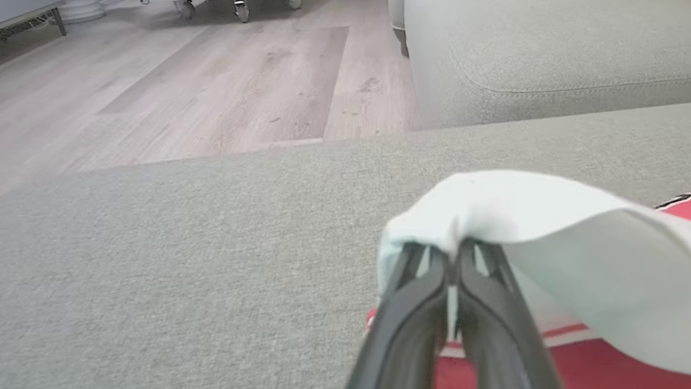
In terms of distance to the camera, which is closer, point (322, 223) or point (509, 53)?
point (322, 223)

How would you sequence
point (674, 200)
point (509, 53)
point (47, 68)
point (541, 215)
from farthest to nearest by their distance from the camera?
point (47, 68)
point (509, 53)
point (674, 200)
point (541, 215)

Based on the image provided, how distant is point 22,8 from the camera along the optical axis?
7.934ft

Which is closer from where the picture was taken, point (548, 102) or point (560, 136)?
point (560, 136)

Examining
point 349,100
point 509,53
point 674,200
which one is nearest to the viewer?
point 674,200

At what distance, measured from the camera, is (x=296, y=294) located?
23.1 centimetres

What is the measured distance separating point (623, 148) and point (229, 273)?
25.8cm

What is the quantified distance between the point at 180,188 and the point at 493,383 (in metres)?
0.32

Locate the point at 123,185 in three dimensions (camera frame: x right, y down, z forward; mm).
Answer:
(-156, -7, 379)

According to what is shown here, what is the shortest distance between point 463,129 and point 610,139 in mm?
112

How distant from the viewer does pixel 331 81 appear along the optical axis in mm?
1630

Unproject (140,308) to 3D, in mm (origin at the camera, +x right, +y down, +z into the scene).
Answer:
(-94, 53, 247)

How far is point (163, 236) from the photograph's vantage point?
300 mm

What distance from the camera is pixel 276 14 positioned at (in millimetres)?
2632

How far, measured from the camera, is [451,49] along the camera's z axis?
696 millimetres

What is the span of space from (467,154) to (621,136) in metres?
0.12

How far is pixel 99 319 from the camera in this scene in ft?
0.81

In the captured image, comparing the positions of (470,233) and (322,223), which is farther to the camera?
(322,223)

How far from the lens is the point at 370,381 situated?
65 millimetres

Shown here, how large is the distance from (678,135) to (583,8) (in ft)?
1.59

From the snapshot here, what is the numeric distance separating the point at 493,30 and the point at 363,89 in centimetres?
87.8

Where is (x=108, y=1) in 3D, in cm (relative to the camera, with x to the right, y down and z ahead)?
(-157.3, -130.4, 349.0)

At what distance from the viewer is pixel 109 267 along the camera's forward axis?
0.28 m
